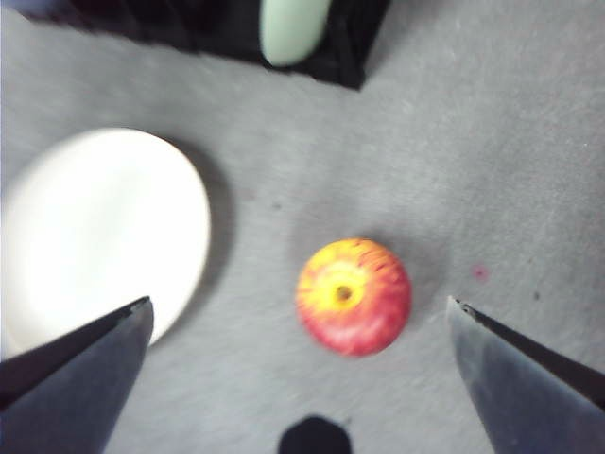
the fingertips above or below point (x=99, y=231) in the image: Below.
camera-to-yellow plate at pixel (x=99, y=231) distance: 37.5 cm.
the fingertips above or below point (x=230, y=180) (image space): Below.
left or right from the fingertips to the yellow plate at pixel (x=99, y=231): Left.
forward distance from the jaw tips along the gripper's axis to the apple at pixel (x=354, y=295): 10.5 cm.
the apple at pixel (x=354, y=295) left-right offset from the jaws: Right: 2.6 cm.
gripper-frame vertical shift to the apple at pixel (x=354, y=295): Down: 5.8 cm.
